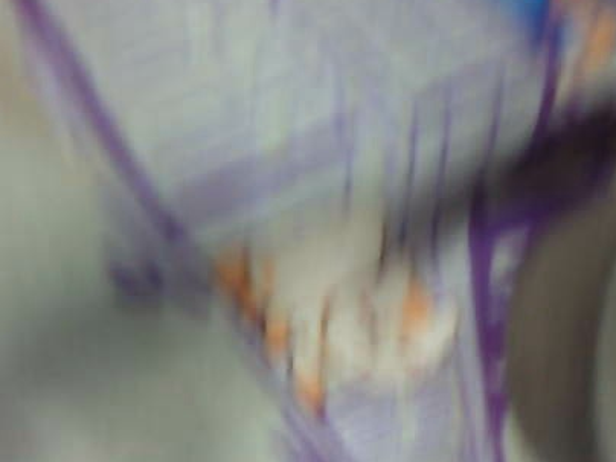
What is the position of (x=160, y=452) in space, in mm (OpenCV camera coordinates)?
(-32, 49, 154)

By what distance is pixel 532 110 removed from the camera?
0.14m

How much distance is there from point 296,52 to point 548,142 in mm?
54

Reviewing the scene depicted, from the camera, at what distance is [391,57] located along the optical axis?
5.33 inches

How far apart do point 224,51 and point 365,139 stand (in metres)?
0.03

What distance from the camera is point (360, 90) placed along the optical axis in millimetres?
137

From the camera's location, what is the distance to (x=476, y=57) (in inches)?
5.35

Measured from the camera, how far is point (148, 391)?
150 mm

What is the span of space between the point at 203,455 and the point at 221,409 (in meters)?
0.01

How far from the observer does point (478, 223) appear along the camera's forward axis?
14.4 cm

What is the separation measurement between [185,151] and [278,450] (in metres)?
0.07

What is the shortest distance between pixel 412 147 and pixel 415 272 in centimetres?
2.6

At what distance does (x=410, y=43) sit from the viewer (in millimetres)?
135

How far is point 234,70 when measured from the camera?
13.5 centimetres

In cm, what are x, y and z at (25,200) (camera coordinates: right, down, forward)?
(-5.5, -0.6, 13.9)

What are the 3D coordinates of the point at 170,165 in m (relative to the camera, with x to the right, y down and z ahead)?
(-0.027, -0.013, 0.139)

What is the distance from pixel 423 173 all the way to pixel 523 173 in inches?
0.83

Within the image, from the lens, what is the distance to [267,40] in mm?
134
